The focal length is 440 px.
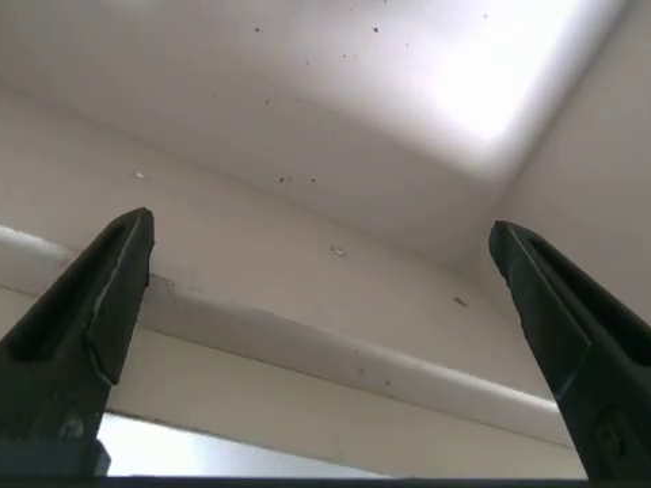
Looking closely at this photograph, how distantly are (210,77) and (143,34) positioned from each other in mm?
38

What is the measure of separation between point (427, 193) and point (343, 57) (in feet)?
0.31

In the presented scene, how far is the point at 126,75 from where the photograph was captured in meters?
0.22

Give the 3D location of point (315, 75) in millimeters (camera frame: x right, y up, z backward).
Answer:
(-6, 91, -237)

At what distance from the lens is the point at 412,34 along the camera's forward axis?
0.766 ft

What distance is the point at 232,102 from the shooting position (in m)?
0.24

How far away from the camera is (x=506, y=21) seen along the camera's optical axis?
0.771 feet

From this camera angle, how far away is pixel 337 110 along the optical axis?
247 millimetres

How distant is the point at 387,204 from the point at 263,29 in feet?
0.40

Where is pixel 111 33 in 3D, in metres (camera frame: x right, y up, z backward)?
(-0.107, 0.105, -0.212)

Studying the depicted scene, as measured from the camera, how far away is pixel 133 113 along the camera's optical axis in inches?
9.01

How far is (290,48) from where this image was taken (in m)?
0.23

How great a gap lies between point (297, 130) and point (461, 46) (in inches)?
3.84

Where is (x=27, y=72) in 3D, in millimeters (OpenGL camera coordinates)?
(-150, 87, -211)

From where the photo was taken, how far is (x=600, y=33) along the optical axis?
23.5 cm

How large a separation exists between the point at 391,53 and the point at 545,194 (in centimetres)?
11.1

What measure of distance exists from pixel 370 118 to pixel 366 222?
2.47 inches

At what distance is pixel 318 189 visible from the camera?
263mm
